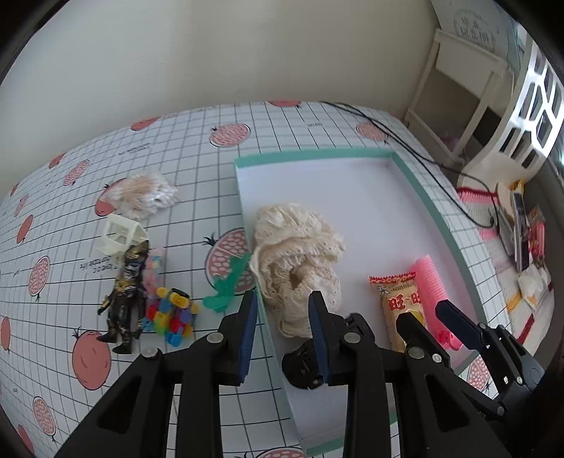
Nearer to camera: point 431,245, or point 208,130? Answer in a sentence.
Answer:
Point 431,245 is closer.
Which is closer to the camera if you compare point 373,352 and point 218,74? Answer in a sentence.
Answer:
It looks like point 373,352 is nearer.
What's the depth of point 278,269 in this frame? In cm, please. Tell me briefly.
Answer:
16.6 cm from the camera.
Which is at a greater distance from the camera, point 394,292 or point 213,226? Answer in a sentence.
Answer:
Point 213,226 is farther.
What's the straight distance from point 213,226 over to point 394,292? In cm, please. Tell me briefly.
Answer:
roughly 18.8 cm
How far is point 218,74 located from point 208,130? In cm, please. Tell me briefly.
Answer:
Approximately 16.8 cm.
